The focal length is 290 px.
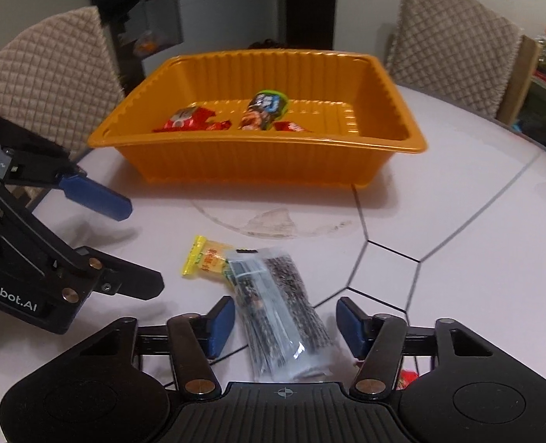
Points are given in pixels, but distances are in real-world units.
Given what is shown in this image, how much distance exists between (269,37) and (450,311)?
3.20 m

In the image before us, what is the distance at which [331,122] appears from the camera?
321 mm

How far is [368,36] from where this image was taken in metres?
1.05

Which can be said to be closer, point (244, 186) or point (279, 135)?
point (279, 135)

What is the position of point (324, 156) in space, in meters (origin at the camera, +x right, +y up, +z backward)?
(0.039, 0.049, -0.215)

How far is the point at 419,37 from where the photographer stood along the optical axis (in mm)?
750

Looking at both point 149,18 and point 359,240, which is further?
point 149,18

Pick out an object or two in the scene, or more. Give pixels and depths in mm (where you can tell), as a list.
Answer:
- yellow candy (206, 262): 193 mm
- orange tray (270, 163): 230 mm
- clear dark-striped packet (282, 314)

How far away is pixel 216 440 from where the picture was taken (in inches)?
1.60

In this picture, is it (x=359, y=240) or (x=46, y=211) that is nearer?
(x=359, y=240)

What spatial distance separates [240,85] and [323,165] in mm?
200

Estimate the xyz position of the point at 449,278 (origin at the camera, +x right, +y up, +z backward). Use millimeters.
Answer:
(134, -43, -190)

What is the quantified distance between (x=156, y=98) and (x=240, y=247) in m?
0.21

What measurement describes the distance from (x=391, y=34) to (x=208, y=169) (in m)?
1.20

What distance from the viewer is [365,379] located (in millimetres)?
58

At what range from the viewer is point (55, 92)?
603 millimetres

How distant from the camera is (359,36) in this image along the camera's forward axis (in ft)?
3.53

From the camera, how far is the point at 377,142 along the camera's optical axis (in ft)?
0.61
